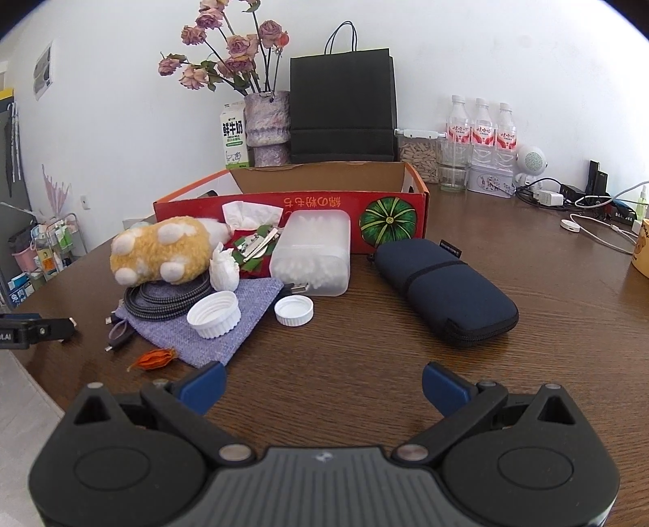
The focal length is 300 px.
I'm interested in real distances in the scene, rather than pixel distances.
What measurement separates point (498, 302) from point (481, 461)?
0.578ft

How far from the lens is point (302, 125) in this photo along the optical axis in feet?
2.159

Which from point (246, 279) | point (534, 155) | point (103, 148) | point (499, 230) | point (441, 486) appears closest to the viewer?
point (441, 486)

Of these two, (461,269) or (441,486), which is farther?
(461,269)

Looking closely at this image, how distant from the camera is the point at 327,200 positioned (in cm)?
29.5

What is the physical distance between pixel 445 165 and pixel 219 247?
20.82 inches

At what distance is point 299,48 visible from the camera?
0.632 meters

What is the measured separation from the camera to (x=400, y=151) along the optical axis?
62.6cm

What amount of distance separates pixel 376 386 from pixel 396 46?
0.804m

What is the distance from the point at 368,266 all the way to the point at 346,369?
0.139 m

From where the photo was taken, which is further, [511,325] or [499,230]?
[499,230]

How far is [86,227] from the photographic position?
1341mm

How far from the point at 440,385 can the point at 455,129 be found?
696mm

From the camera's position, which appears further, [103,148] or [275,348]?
[103,148]

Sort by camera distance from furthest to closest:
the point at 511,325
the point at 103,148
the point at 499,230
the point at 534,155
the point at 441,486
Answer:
the point at 103,148 → the point at 534,155 → the point at 499,230 → the point at 511,325 → the point at 441,486

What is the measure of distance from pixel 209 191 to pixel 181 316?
287mm

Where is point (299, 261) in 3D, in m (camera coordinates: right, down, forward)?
(-0.021, -0.025, 0.243)

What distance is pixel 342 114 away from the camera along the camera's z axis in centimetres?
61.7

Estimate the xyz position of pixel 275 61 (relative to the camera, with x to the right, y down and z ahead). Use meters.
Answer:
(-0.133, -0.622, 0.627)

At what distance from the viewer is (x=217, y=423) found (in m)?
0.156

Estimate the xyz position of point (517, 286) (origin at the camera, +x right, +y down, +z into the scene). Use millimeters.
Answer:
(192, -6, 258)

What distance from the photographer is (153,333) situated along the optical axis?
0.706ft

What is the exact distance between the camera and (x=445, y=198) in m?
0.541
